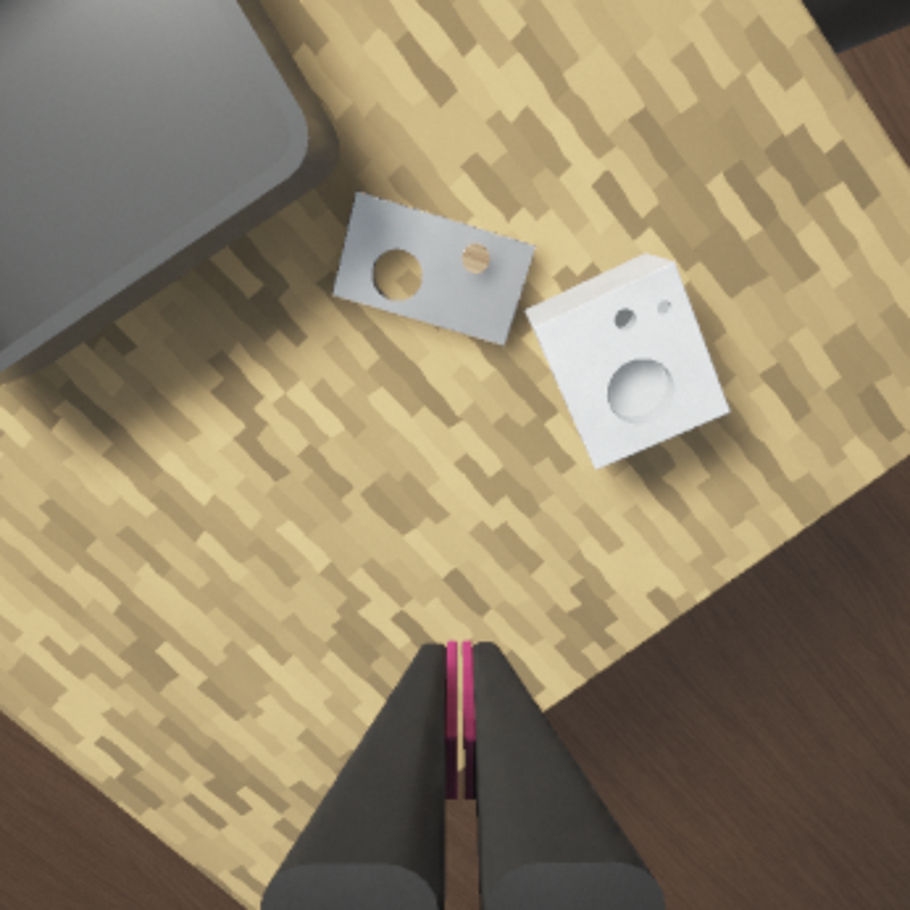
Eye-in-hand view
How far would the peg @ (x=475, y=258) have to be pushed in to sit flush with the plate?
0.7 cm

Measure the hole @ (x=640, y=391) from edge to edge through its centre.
2.8 cm

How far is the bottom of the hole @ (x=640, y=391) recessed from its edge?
1.3 cm

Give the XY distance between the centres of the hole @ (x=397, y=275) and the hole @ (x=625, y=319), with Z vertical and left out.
9.8 cm

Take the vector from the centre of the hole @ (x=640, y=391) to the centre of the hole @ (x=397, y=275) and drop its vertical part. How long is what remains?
11.5 cm

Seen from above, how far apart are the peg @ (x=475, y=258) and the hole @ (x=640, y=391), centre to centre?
8.7 cm

